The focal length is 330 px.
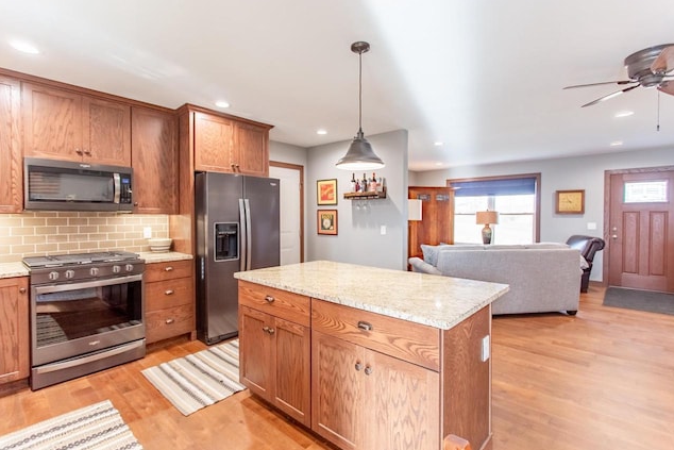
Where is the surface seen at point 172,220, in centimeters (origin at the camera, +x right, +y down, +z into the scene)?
(-184, -5, 373)

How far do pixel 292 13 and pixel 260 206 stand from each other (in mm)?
2198

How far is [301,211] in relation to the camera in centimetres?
531

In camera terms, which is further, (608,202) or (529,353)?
(608,202)

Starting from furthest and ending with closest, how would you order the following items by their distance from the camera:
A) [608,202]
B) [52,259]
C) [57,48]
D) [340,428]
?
[608,202] → [52,259] → [57,48] → [340,428]

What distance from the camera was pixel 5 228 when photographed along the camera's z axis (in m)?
2.83

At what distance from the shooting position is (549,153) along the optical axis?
19.8 feet

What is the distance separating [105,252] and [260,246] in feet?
4.88

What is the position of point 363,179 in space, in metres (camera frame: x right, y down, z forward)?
(0.36, -0.64, 4.63)

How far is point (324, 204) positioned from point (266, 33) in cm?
318

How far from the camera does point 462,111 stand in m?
3.60

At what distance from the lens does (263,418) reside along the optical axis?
2.14 metres

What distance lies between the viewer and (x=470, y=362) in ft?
5.15

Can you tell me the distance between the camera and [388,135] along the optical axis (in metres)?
4.39

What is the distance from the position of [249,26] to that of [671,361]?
4323 millimetres

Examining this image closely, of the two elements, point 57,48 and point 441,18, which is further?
point 57,48

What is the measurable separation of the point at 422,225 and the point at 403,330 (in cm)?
554

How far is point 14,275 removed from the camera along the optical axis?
2.41 m

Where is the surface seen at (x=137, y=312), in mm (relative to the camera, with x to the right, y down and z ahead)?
(-1816, 794, 3041)

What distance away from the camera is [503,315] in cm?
431

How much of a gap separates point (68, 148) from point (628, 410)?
470cm

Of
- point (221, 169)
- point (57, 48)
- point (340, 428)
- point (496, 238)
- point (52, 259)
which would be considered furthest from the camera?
point (496, 238)
